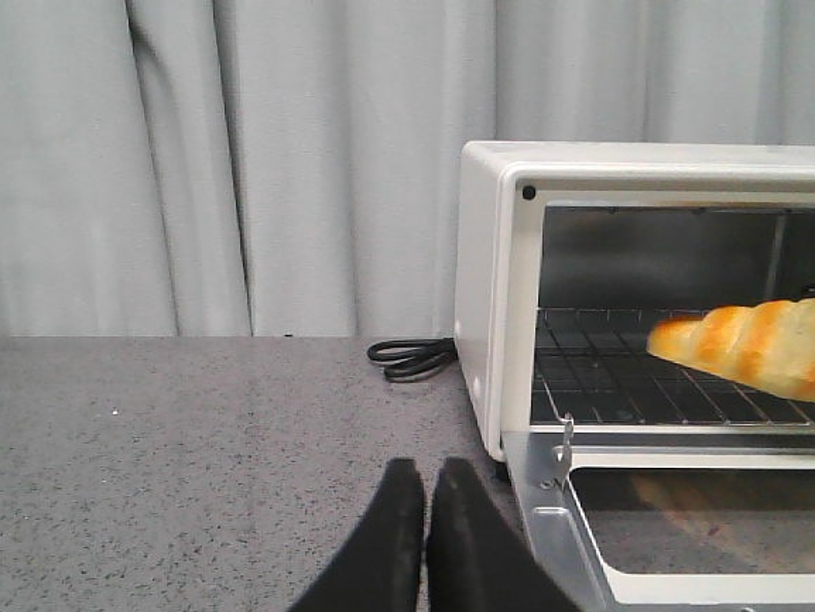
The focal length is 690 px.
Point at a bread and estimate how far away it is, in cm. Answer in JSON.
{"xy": [802, 349], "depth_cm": 38.3}
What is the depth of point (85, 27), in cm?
61.1
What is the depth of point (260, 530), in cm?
39.8
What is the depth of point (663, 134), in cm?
69.4
